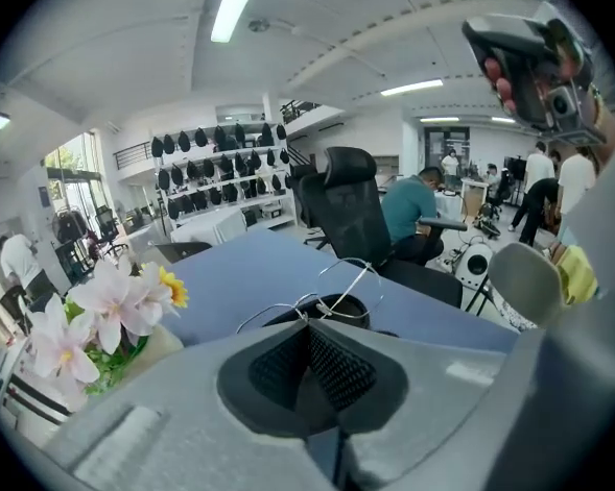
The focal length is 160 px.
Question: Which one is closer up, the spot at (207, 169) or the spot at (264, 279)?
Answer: the spot at (264, 279)

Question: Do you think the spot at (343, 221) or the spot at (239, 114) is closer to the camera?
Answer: the spot at (343, 221)

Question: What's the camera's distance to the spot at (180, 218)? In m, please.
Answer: 1.85 m

